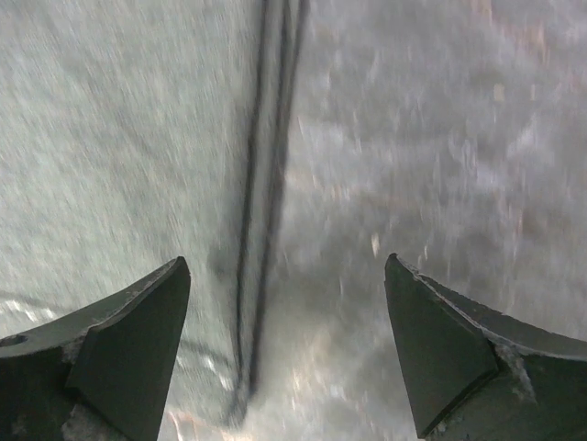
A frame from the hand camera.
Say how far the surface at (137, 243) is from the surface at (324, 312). 94 millimetres
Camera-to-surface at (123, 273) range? 193 millimetres
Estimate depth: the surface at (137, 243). 189 millimetres
